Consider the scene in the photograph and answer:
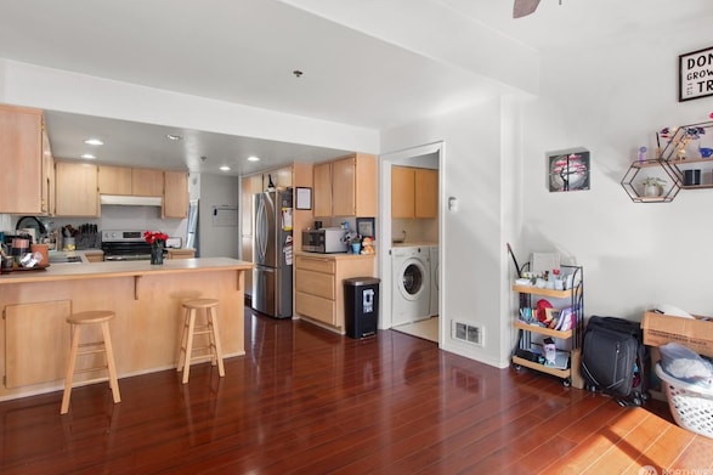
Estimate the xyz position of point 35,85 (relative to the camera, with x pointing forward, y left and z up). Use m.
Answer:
(2.71, 2.29, 1.08)

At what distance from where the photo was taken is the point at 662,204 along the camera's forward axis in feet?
9.23

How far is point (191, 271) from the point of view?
3256 mm

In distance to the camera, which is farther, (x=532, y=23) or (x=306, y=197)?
(x=306, y=197)

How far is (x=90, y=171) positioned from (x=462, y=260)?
4.99 m

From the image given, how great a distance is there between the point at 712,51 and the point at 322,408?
11.4 feet

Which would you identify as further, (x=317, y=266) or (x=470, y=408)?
(x=317, y=266)

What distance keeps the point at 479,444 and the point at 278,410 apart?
127cm

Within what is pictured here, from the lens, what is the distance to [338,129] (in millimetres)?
4390

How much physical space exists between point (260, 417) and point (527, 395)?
6.25 feet

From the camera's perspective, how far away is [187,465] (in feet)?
6.42

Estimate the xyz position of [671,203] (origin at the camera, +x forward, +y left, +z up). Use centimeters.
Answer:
(278, -219, 24)

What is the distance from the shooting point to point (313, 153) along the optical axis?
461 cm

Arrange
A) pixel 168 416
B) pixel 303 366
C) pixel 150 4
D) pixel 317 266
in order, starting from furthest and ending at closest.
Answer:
1. pixel 317 266
2. pixel 303 366
3. pixel 168 416
4. pixel 150 4

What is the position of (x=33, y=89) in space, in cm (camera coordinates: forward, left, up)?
(270, 230, 105)

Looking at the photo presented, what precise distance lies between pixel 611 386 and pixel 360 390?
1.75 m

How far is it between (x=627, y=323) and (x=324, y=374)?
232cm

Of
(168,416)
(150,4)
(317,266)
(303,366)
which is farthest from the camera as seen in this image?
(317,266)

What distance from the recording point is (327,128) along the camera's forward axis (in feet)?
14.1

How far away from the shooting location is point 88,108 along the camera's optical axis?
9.48 ft

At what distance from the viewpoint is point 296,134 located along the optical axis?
13.3 ft

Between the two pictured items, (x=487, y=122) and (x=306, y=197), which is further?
(x=306, y=197)

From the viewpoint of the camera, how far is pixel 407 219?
5435mm
